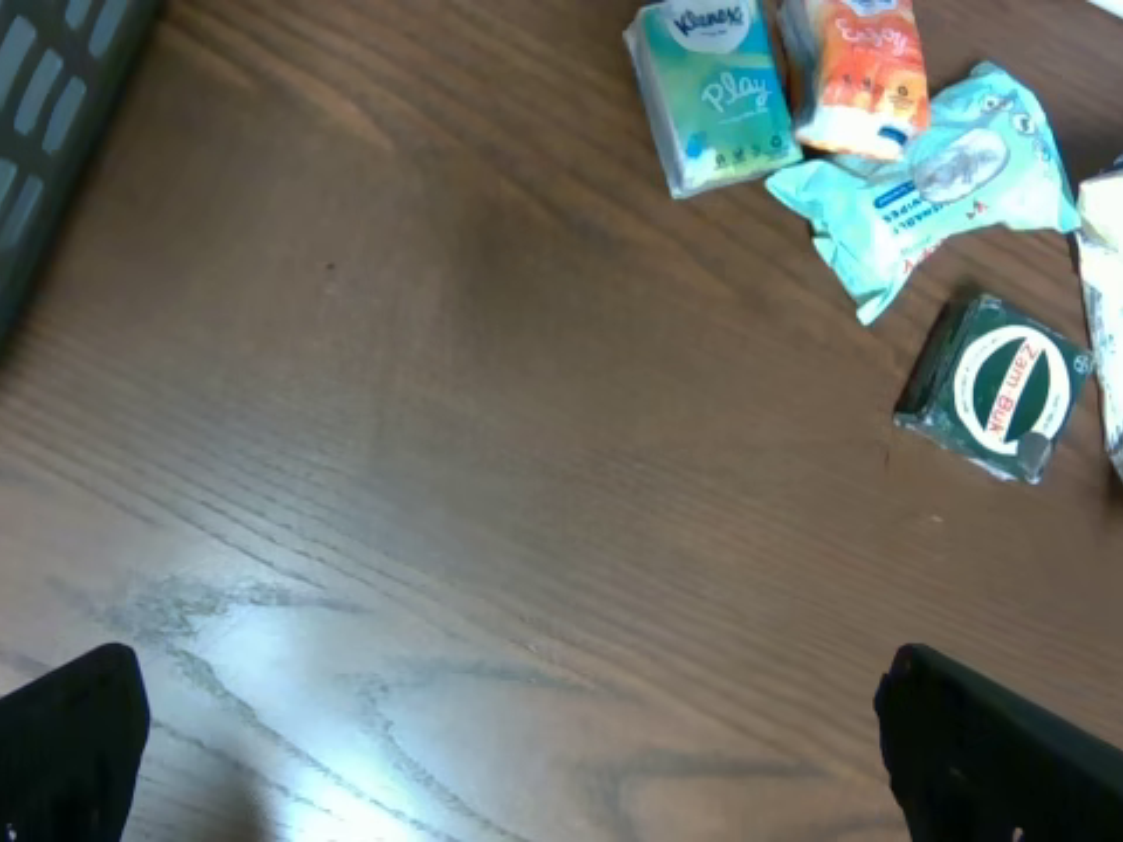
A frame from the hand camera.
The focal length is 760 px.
- A hand reaching in from which edge of the photo is less likely to knock the dark green box at (x=1002, y=373), right or left?
= left
- After a top-bottom mirror of this image, would the dark green box at (x=1002, y=373) sit in the left or right half?
= right
